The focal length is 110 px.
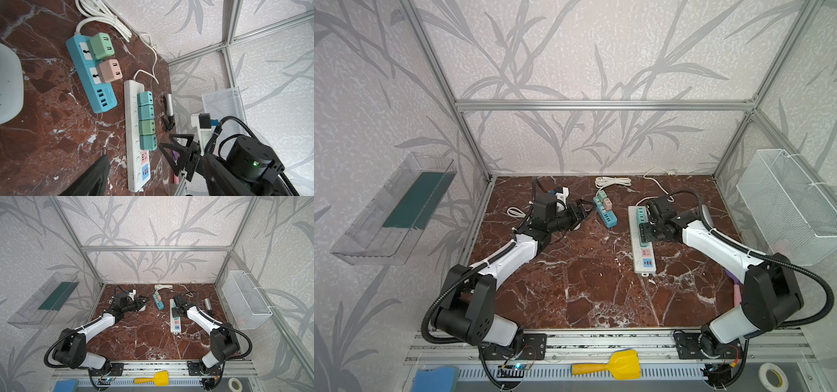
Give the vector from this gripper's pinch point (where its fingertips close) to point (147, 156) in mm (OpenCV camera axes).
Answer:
(-31, 133, 270)

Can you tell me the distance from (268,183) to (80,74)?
421mm

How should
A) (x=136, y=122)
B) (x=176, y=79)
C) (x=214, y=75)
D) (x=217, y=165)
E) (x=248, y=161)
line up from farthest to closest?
(x=176, y=79) → (x=214, y=75) → (x=136, y=122) → (x=248, y=161) → (x=217, y=165)

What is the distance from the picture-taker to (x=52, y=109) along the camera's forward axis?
19.6 centimetres

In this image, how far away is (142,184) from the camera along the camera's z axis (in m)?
0.33

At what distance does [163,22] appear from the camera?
493mm

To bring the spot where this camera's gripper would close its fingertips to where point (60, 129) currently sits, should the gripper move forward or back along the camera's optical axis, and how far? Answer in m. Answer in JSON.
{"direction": "forward", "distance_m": 0.106}

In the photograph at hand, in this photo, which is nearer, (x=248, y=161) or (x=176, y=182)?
(x=248, y=161)

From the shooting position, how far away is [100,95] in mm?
253

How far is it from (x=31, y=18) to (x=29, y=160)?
219 millimetres

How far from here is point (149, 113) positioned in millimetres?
337

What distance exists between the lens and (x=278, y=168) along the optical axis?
19.2 centimetres

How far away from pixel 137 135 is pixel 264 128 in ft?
2.19

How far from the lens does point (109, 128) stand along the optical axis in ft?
0.96

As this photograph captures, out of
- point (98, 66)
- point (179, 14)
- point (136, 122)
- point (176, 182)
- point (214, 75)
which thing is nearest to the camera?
point (98, 66)

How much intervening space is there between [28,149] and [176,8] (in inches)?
21.80

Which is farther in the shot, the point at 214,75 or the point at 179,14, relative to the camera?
the point at 214,75

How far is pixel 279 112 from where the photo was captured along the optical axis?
55.1cm

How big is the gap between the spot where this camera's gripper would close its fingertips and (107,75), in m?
0.20

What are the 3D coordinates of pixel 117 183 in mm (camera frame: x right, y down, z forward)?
(-102, 208, 285)

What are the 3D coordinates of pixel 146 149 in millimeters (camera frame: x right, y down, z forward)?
(-30, 145, 328)

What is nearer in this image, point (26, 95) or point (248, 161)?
point (26, 95)

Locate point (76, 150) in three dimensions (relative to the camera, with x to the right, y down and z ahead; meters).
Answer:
(-0.159, 0.098, 0.218)

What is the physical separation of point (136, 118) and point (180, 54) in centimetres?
58.2

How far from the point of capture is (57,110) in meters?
0.20

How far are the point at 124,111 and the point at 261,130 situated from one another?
703mm

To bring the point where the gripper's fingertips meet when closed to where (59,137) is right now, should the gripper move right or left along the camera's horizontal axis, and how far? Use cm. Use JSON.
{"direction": "left", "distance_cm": 17.4}
